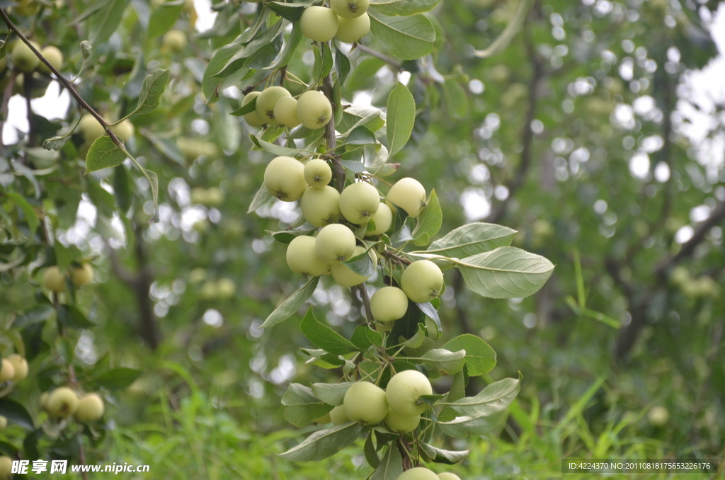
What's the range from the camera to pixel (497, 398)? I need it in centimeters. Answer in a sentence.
The range from the camera to pixel (497, 398) is 55.8 centimeters.
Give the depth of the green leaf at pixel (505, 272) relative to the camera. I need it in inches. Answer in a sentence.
The green leaf at pixel (505, 272) lies at roughly 22.4 inches from the camera.
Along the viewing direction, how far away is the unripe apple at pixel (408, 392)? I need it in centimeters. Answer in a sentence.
The unripe apple at pixel (408, 392) lies at roughly 51.5 centimeters from the camera.
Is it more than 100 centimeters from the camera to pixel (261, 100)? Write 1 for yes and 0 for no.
0
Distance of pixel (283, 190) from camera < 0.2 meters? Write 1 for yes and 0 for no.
0
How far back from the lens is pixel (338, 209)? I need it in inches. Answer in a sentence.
Seen from the camera, pixel (338, 209) lies at a depth of 22.2 inches.
